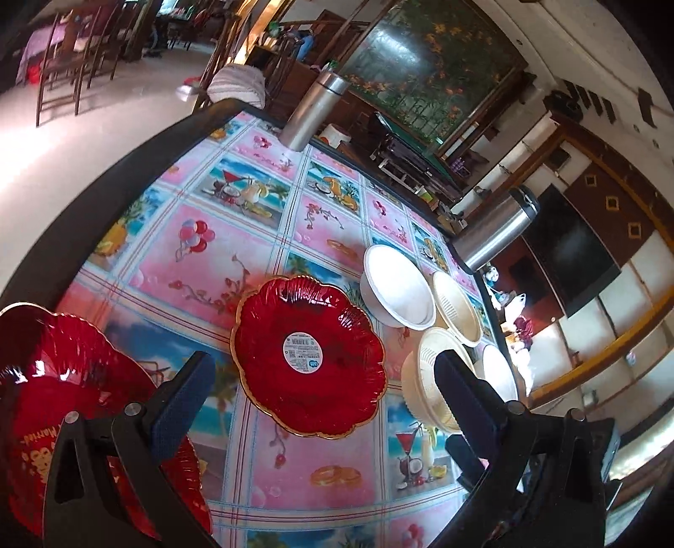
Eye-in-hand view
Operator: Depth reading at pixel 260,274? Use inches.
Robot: 10.7
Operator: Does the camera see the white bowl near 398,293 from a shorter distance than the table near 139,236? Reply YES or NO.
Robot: NO.
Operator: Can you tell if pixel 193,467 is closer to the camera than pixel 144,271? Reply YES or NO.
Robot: YES.
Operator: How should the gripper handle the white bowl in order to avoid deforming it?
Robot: The gripper should grasp the bowl gently by its rim and apply only light force.
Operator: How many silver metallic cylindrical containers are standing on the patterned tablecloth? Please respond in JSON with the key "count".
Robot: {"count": 2}
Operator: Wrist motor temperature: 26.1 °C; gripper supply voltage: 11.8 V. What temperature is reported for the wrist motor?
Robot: The reported wrist motor temperature is 26.1 °C.
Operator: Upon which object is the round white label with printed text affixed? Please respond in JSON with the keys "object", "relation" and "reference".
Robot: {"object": "round white label", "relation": "on", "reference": "red dish with a scalloped gold rim"}
